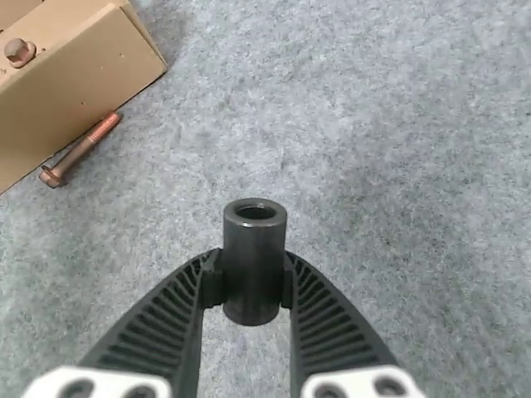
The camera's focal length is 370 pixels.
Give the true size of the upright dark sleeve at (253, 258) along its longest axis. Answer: The longest visible dimension of the upright dark sleeve at (253, 258) is 0.043 m.
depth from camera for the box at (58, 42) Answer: The distance between the lens and the box at (58, 42) is 0.244 m.
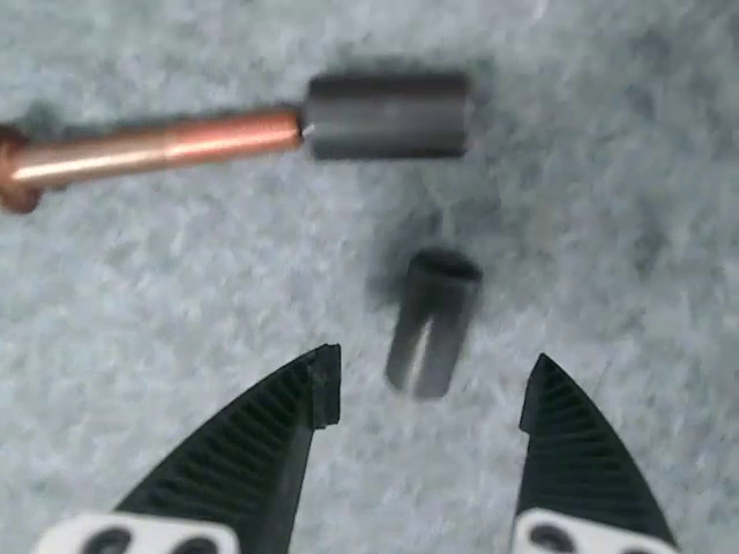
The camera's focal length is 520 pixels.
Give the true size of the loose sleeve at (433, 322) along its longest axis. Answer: The longest visible dimension of the loose sleeve at (433, 322) is 0.039 m.
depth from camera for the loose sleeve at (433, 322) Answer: The distance between the lens and the loose sleeve at (433, 322) is 0.127 m.
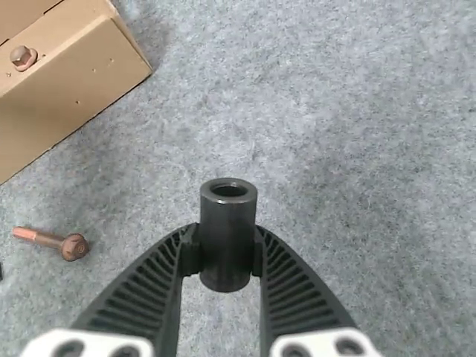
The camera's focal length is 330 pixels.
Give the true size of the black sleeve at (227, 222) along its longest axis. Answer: The longest visible dimension of the black sleeve at (227, 222) is 0.043 m.
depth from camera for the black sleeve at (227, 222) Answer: The distance between the lens and the black sleeve at (227, 222) is 0.116 m.
